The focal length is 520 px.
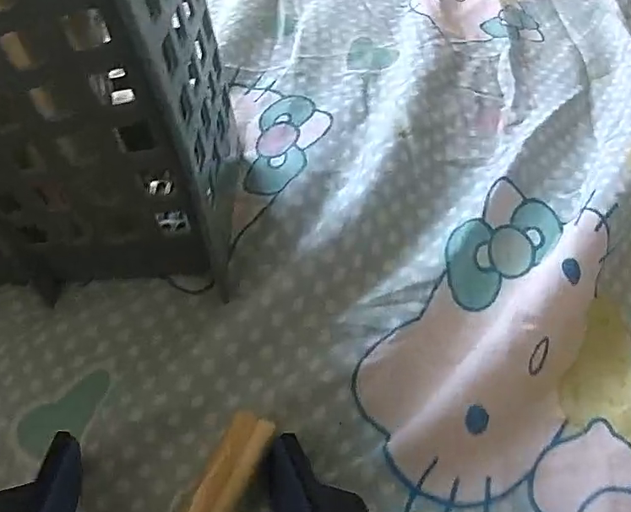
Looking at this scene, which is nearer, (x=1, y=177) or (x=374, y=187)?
(x=1, y=177)

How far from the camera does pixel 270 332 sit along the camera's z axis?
134 millimetres

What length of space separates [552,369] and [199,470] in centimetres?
9.2

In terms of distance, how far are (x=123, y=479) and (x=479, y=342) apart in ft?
0.315

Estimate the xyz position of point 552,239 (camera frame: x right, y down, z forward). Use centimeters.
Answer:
(7.2, -0.7, 14.6)

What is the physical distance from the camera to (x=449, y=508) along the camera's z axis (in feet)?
0.343

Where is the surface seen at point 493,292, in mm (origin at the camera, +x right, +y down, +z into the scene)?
(50, 9, 138)

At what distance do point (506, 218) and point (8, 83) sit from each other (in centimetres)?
13.8

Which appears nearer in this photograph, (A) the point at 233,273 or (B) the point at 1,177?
(B) the point at 1,177

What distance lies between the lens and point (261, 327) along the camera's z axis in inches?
5.34

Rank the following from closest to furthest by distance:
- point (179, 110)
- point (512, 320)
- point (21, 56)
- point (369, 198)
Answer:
point (21, 56), point (179, 110), point (512, 320), point (369, 198)

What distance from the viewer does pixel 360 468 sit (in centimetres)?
11.2

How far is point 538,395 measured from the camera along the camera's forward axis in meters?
0.119

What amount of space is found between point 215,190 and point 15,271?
0.072 meters

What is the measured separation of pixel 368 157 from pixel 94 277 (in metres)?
0.097

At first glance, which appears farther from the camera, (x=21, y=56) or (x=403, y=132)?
(x=403, y=132)

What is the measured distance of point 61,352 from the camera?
0.439ft

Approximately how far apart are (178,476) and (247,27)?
0.670ft

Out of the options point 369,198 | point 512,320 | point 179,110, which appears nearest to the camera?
point 179,110

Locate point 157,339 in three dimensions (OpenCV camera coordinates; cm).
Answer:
(-4.3, 2.3, 13.5)

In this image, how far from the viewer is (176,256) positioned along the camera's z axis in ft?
0.462

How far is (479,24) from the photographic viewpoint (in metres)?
0.227

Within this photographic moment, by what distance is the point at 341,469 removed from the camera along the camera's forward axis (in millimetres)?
112
